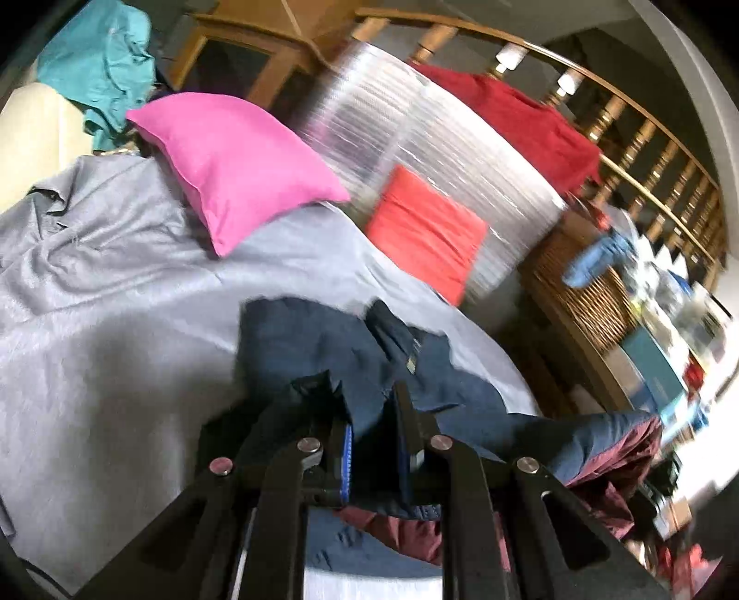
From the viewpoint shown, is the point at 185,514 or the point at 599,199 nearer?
the point at 185,514

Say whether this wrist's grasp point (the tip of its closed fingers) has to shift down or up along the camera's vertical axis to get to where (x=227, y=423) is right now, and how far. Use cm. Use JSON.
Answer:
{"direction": "down", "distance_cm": 6.6}

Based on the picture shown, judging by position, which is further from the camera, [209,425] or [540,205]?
[540,205]

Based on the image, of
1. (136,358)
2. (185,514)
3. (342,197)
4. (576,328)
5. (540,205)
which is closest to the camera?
(185,514)

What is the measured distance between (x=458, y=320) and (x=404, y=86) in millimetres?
792

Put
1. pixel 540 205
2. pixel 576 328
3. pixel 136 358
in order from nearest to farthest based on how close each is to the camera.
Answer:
1. pixel 136 358
2. pixel 576 328
3. pixel 540 205

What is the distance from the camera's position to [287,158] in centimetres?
42.7

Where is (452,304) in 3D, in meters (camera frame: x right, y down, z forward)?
(0.261, -0.036, 0.865)

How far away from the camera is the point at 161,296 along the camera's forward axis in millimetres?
278

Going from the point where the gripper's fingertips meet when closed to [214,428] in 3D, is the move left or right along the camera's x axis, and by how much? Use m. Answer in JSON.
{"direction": "left", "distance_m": 0.144}

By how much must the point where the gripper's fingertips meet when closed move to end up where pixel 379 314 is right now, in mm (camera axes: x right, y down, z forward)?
(17, -38, 352)

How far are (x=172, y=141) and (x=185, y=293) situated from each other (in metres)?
0.253

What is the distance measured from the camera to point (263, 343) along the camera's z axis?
0.306m

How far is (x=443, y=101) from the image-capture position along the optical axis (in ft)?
2.387

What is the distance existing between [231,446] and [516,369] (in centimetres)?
83.7

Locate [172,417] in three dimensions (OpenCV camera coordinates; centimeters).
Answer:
(-18.0, 9.3, 20.3)

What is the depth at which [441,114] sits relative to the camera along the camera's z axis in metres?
0.759

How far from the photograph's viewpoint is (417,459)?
73 millimetres

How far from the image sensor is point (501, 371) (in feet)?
2.363

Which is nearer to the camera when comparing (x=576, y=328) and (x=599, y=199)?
(x=576, y=328)

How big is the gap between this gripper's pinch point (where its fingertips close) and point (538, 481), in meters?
0.087

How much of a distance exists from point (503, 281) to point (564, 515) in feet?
3.946

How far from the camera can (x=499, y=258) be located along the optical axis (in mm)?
1045

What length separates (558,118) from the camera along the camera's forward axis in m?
0.708

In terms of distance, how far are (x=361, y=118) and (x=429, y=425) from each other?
992 millimetres

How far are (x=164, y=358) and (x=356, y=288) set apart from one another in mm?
408

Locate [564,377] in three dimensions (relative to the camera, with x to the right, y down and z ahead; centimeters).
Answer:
(81.1, 25.3, 96.0)
